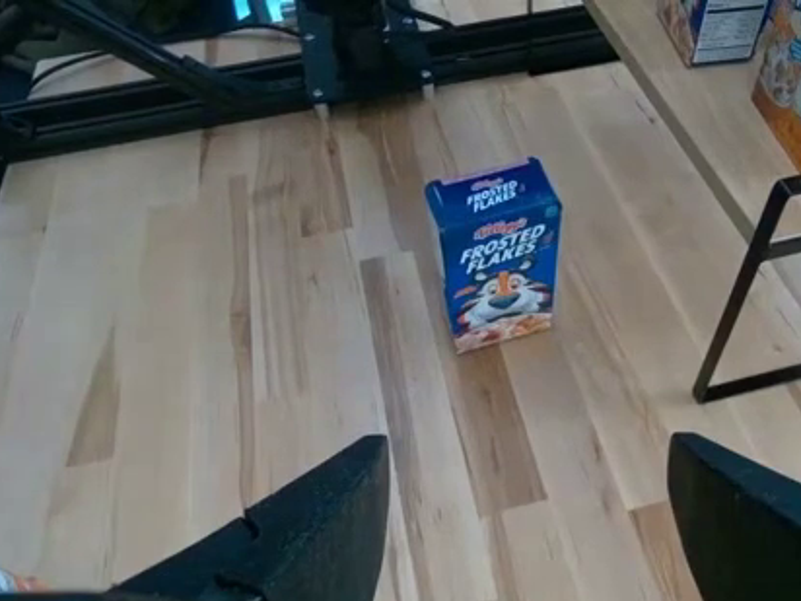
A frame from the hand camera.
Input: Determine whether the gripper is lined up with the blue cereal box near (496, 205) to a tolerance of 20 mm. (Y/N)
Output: Y
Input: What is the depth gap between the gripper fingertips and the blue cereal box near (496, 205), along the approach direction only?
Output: Roughly 27.1 cm ahead of the tips.
